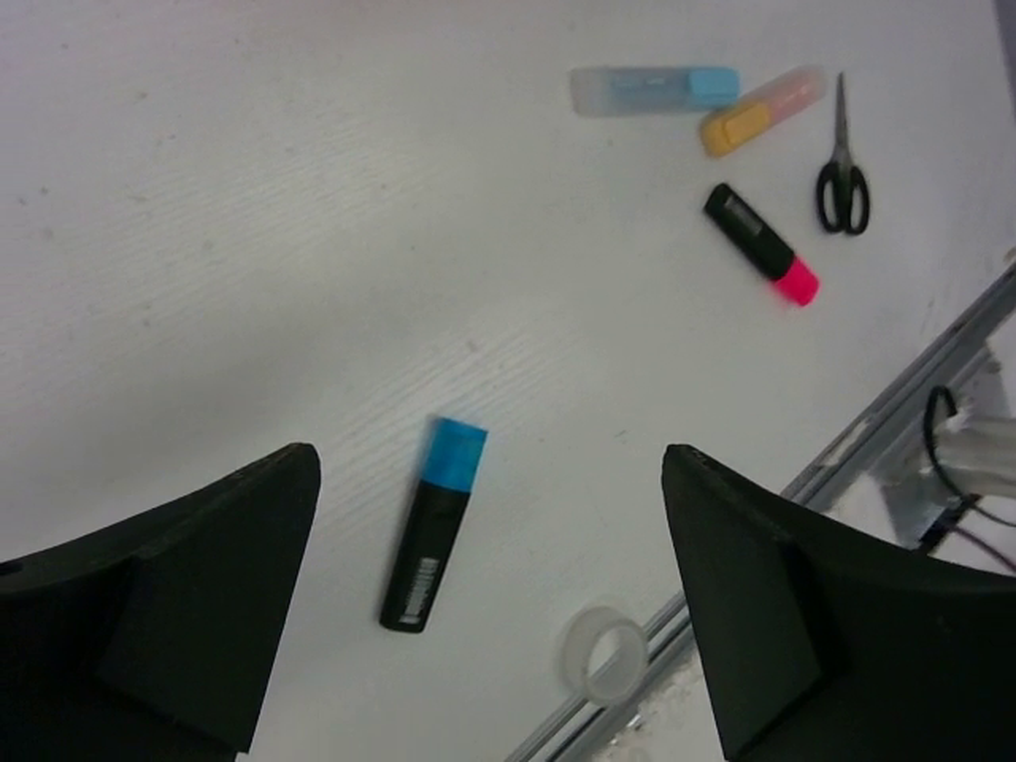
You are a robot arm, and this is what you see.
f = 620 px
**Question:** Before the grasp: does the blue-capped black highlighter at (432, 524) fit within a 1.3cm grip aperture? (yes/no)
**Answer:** No

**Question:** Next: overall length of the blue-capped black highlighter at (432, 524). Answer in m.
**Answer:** 0.104m

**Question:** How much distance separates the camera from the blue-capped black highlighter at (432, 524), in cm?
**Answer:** 29.6cm

